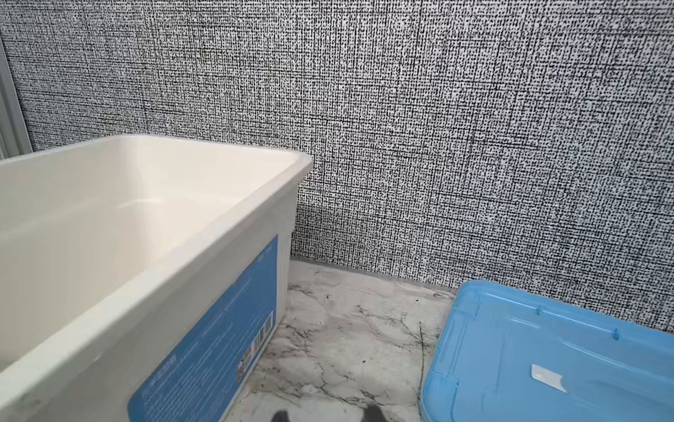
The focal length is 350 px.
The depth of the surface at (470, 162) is 46.1 cm.
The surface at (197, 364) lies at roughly 20.9 cm from the camera.
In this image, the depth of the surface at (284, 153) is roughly 35.4 cm.
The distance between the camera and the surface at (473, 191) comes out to 47.0 cm.
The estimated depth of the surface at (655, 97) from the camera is 39.3 cm.
